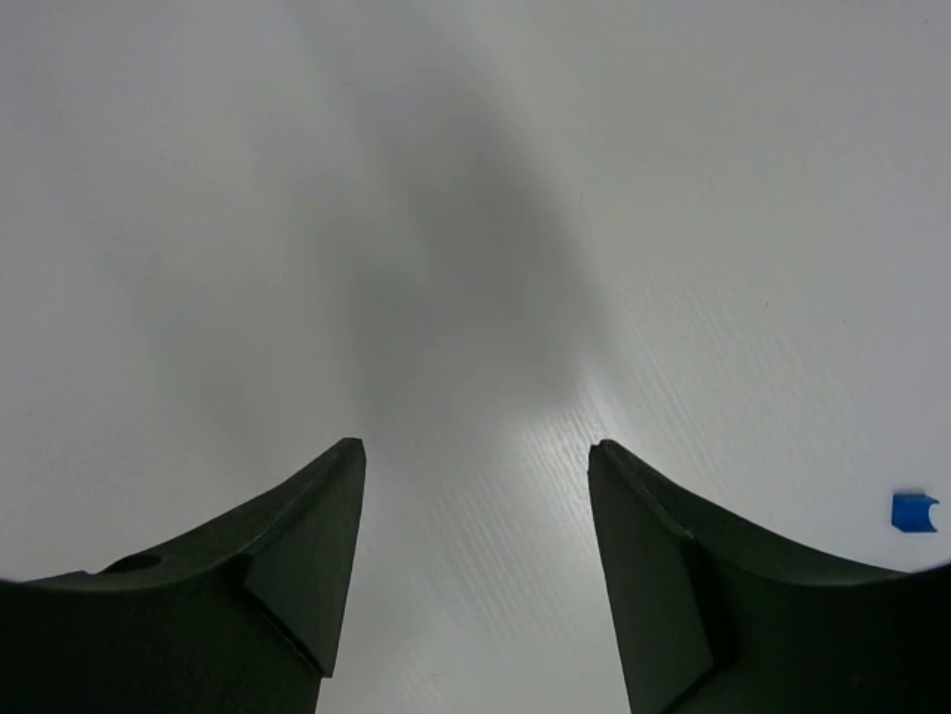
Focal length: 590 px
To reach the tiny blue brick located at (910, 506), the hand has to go right.
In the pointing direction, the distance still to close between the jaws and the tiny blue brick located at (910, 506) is 48 mm.
